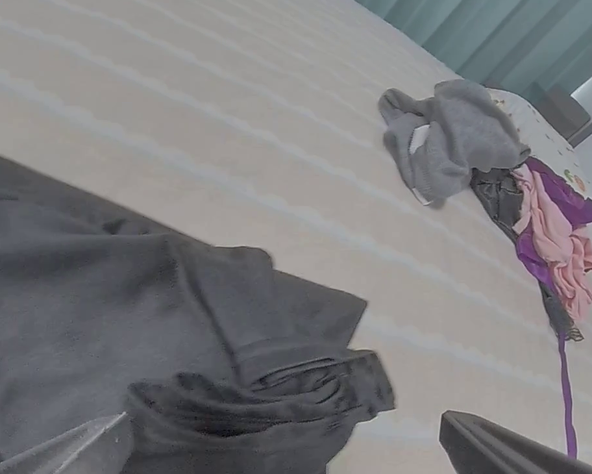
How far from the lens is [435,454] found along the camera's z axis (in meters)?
0.208

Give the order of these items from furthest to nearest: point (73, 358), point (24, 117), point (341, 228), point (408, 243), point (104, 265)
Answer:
point (408, 243), point (341, 228), point (24, 117), point (104, 265), point (73, 358)

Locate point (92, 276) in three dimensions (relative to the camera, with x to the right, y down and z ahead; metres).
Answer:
(-0.104, 0.019, 0.155)

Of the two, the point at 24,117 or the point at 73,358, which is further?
the point at 24,117

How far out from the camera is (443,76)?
0.928m

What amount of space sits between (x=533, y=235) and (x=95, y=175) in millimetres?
579

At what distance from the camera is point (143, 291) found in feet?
0.540

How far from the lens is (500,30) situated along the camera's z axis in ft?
3.986

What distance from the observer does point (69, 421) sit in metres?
0.113

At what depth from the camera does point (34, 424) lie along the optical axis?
105 mm

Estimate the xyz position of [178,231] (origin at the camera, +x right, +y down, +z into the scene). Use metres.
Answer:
(-0.076, -0.004, 0.209)

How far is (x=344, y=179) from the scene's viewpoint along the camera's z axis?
333 millimetres

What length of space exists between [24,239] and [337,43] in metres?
0.618

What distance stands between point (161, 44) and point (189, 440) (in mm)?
368

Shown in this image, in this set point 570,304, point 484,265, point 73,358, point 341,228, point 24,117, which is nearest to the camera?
point 73,358

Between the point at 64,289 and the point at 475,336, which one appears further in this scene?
the point at 475,336

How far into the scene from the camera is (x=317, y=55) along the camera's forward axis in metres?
0.497

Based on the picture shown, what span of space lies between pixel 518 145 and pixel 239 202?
437mm

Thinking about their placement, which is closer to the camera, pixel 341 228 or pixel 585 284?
pixel 341 228

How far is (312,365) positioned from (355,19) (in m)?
0.915

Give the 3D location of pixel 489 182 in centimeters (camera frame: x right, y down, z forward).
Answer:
(31.1, -9.1, 49.7)

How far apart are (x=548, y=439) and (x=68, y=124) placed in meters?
0.547

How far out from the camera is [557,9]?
1.052 m
